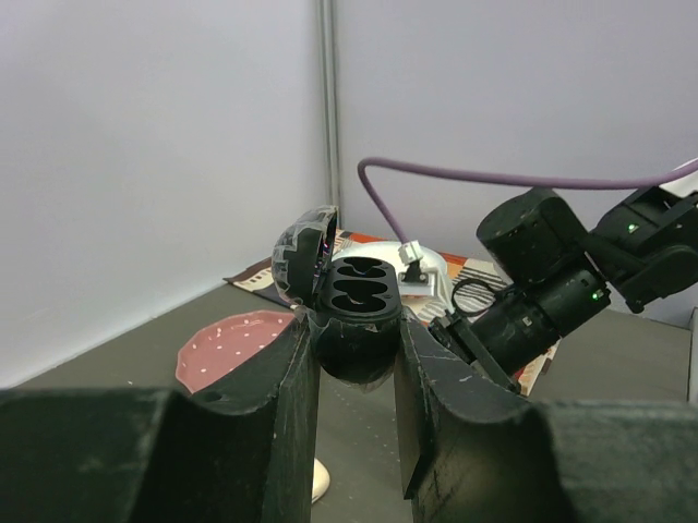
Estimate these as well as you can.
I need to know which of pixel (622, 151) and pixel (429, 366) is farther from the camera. pixel (622, 151)
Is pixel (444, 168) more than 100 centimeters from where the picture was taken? no
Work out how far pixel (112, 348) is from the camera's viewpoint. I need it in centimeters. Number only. 62.6
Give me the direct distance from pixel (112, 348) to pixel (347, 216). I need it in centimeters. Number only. 58.6
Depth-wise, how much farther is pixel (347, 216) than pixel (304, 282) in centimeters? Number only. 92.8
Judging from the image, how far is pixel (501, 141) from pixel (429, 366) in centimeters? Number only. 74.9
